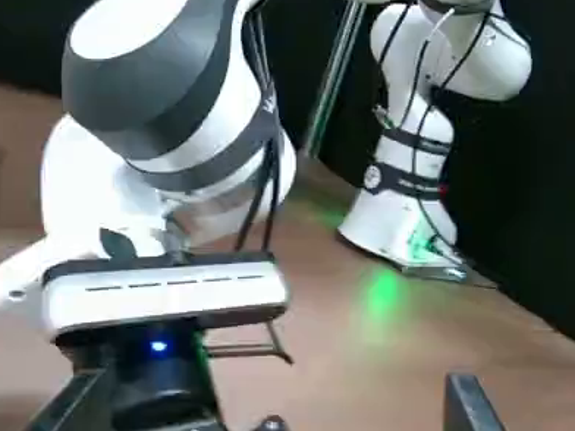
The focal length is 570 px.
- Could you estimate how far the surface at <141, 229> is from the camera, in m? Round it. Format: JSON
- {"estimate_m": 0.33}
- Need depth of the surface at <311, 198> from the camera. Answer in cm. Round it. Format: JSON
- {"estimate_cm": 112}
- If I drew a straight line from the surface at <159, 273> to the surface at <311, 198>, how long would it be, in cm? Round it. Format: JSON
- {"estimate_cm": 85}
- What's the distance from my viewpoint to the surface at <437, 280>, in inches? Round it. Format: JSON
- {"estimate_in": 34}
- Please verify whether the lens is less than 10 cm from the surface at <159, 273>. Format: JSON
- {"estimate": false}
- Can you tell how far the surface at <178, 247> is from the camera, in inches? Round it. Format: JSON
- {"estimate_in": 14}
